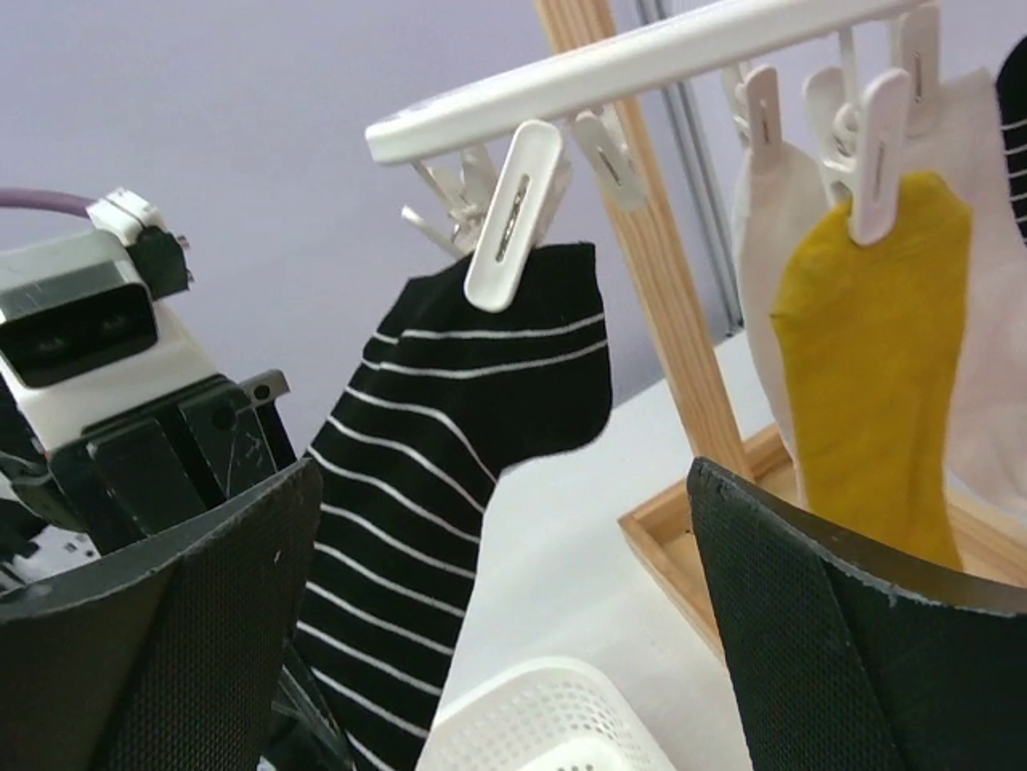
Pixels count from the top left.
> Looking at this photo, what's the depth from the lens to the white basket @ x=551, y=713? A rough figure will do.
51 centimeters
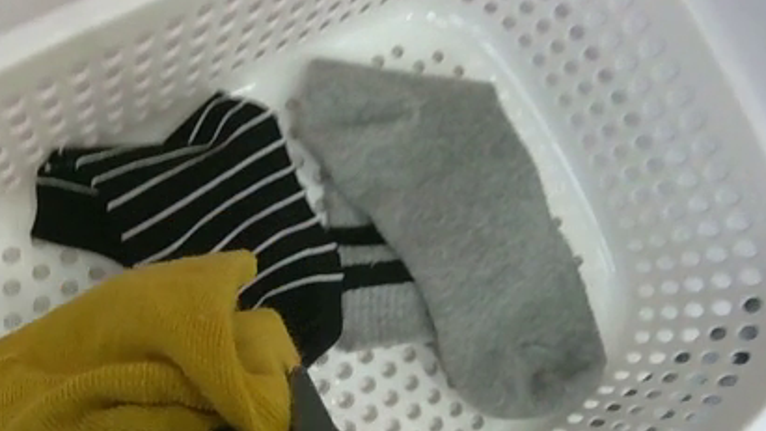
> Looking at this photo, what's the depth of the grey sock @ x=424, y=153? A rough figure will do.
31 centimeters
